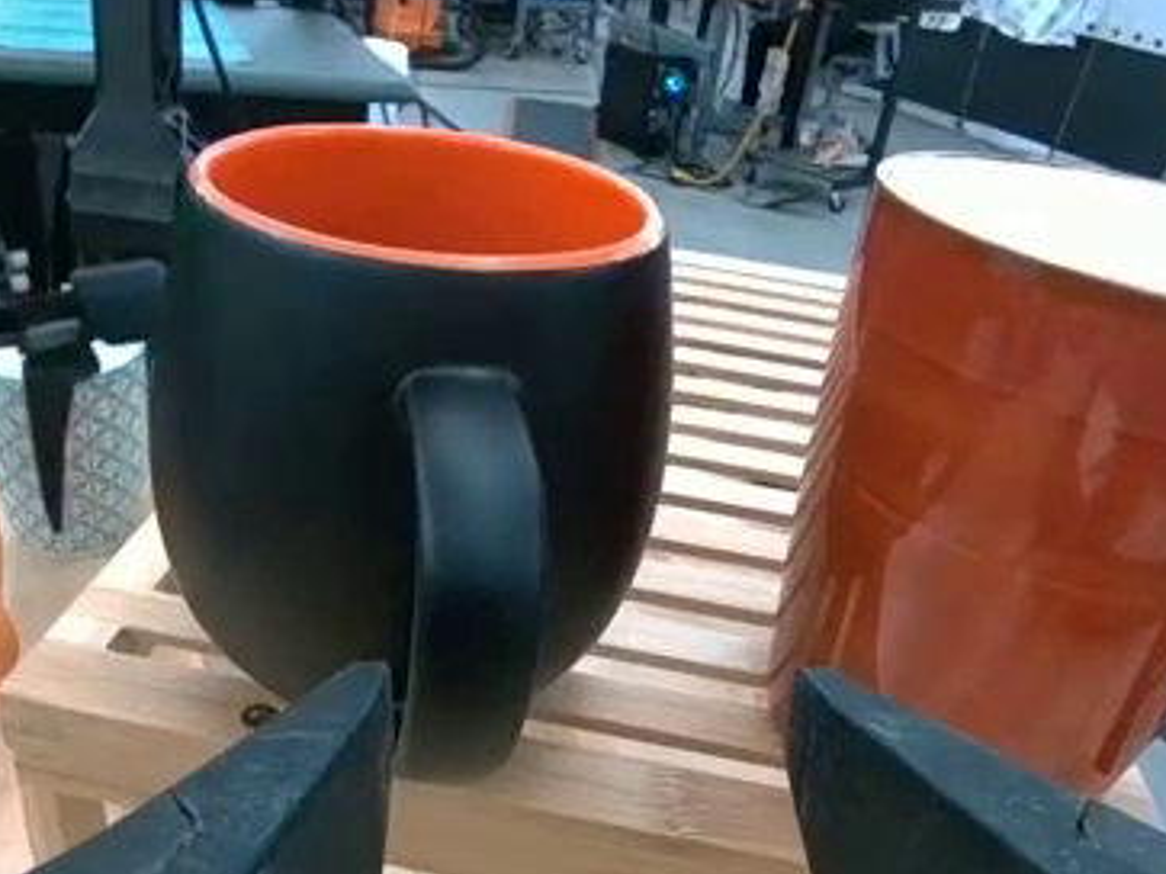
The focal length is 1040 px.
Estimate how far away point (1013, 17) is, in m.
4.747
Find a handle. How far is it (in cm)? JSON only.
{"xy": [480, 531], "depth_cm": 14.6}
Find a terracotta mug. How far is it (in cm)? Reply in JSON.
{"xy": [1138, 361], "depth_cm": 15.7}
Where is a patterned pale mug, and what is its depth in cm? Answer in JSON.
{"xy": [104, 445], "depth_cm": 52.0}
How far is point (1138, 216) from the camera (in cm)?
18.6
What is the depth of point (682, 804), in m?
0.223
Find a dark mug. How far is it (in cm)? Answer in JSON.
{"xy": [409, 348], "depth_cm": 16.2}
